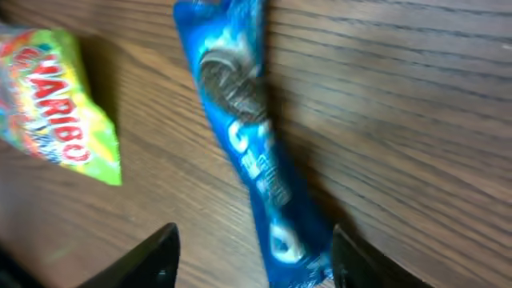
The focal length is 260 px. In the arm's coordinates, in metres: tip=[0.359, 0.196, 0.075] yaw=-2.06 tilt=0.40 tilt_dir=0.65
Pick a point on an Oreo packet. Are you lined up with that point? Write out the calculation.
Oreo packet: pixel (249, 137)
Where the gripper would land: (294, 173)
Gap right in the image ≈ -0.024 m
Gap up in the image ≈ 0.024 m
Image right, in the arm's axes = (cos(yaw), sin(yaw)) = (cos(-2.06), sin(-2.06)) = (-0.470, -0.883)
Image up, in the arm's axes = (-sin(yaw), cos(yaw)) = (0.883, -0.470)
Move = gap right × image right + gap up × image up = -0.024 × (-0.470, -0.883) + 0.024 × (0.883, -0.470) = (0.032, 0.010) m
Target = tip + move = (0.359, 0.196) + (0.032, 0.010) = (0.391, 0.206) m
Distance to move = √(0.032² + 0.010²) = 0.034 m
Lined up (within 0.02 m)? 0.034 ≥ 0.02, so no
